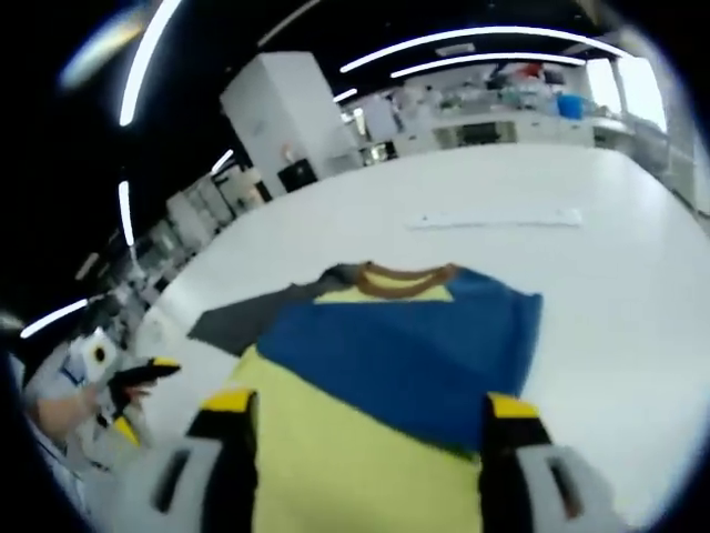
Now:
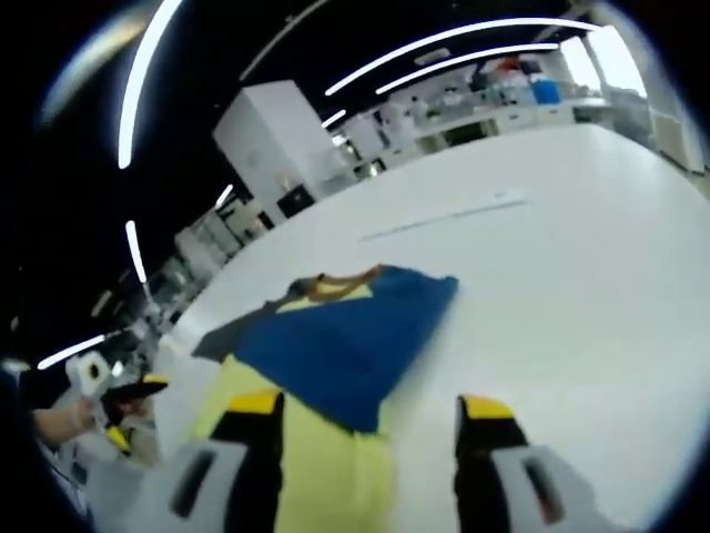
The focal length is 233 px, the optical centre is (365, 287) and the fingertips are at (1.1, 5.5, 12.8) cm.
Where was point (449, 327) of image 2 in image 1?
[540, 346]
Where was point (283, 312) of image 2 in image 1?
[326, 303]
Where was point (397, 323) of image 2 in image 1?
[494, 338]
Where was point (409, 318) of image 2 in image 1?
[502, 333]
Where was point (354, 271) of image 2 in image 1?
[414, 266]
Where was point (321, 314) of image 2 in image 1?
[384, 313]
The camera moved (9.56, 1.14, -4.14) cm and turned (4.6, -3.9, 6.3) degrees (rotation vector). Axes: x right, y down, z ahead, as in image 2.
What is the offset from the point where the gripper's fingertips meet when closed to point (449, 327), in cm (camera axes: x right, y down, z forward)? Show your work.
Match in image 1: (540, 346)
Lens distortion: too large to triangulate
Estimated depth: about 18.2 cm
Right of the camera: about 6.9 cm
Down from the camera: about 3.3 cm
Offset = (right, down, depth) - fingertips = (6.9, 3.3, 18.2) - (1.1, 5.5, 12.8) = (5.8, -2.2, 5.4) cm
Would closing now pinch that exact spot? no
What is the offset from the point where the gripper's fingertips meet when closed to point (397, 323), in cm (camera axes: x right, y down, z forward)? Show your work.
Match in image 1: (494, 338)
Lens distortion: too large to triangulate
Estimated depth: about 20.2 cm
Right of the camera = (x - centre x) * depth / focal length = (397 - 365) * 20.2 / 233 = 2.8 cm
Down from the camera = (y - centre y) * depth / focal length = (323 - 287) * 20.2 / 233 = 3.1 cm
Offset = (right, down, depth) - fingertips = (2.8, 3.1, 20.2) - (1.1, 5.5, 12.8) = (1.7, -2.4, 7.4) cm
Would closing now pinch that exact spot? no
